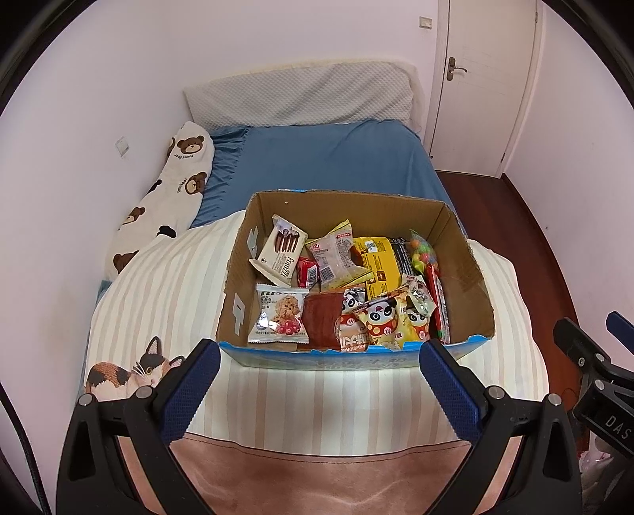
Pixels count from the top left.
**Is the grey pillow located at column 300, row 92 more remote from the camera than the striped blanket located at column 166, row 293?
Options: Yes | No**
Yes

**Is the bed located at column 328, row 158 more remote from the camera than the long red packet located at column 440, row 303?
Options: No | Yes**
Yes

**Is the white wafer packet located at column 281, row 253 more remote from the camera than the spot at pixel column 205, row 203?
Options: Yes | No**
No

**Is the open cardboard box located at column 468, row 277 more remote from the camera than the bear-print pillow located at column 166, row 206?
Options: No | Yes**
No

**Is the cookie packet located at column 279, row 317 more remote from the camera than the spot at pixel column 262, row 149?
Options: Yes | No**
No

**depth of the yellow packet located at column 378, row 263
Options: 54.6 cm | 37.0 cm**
37.0 cm

